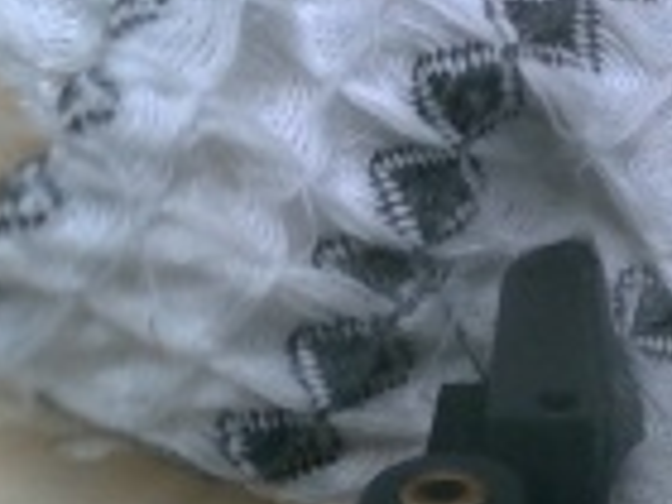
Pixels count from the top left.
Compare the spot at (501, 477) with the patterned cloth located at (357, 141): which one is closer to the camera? Of the spot at (501, 477) and the patterned cloth located at (357, 141), the shallower in depth is the spot at (501, 477).
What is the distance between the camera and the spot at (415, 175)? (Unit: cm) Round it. The estimated depth of the spot at (415, 175) from the camera is 9 centimeters.
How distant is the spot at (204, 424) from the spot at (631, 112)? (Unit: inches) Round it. A string stretched from the spot at (631, 112) to the spot at (204, 424) would measure 2 inches.
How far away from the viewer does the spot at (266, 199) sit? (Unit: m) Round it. From the lens, the spot at (266, 199) is about 0.09 meters away.
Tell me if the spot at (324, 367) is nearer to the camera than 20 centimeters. Yes
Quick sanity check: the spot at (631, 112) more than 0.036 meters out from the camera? Yes
